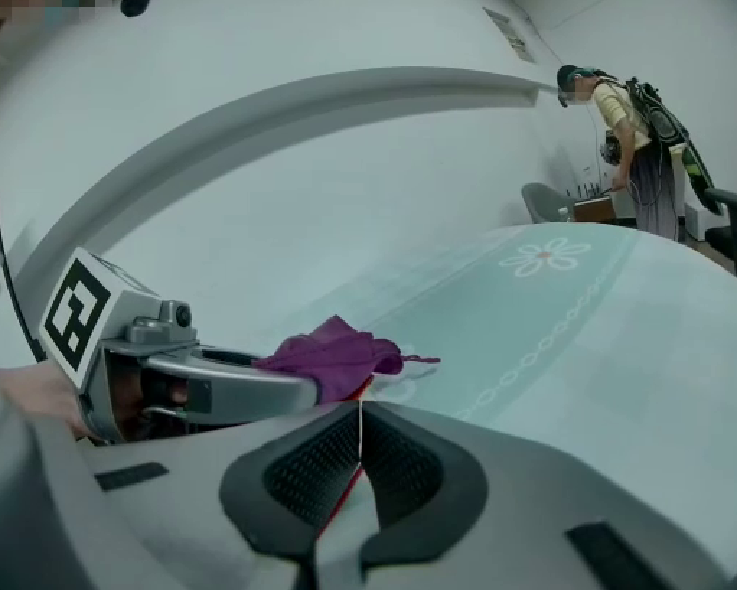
Operator: How far is the spot at pixel column 205, row 126 from the cloth at column 335, row 354? (Unit: inches)
Robot: 33.8
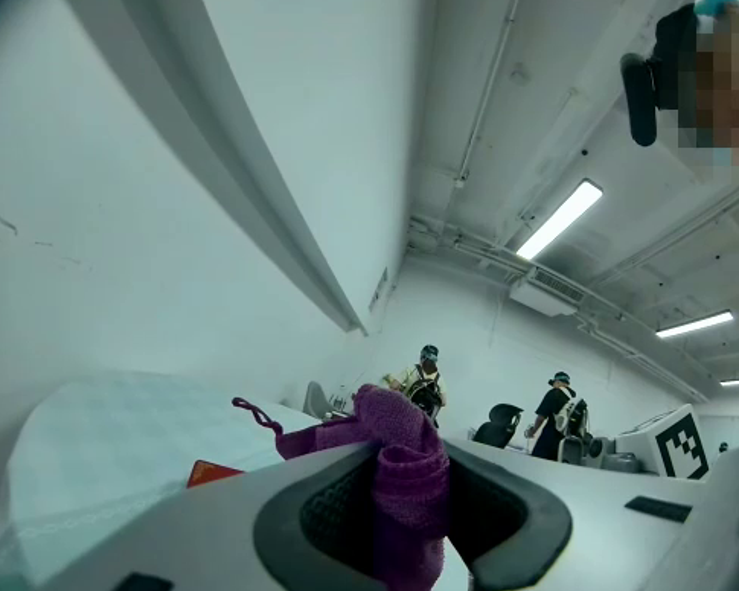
Operator: How far is the cloth at column 404, row 489 from the book at column 214, row 474? (Unit: inches)
Robot: 15.9
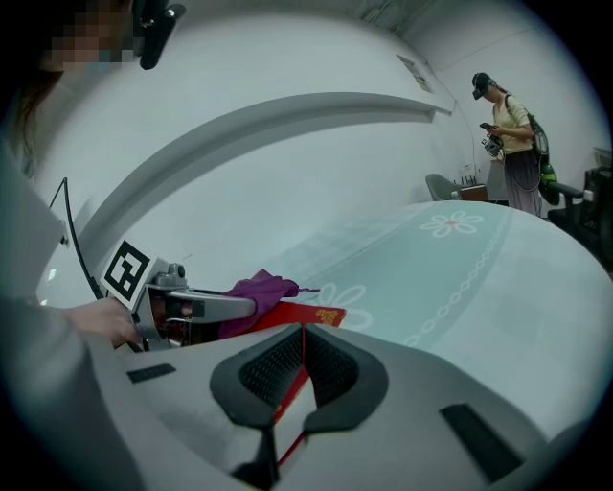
Operator: How far is the spot at pixel column 344, row 305 from the book at column 311, row 315? (Unit: inches)
Robot: 3.4
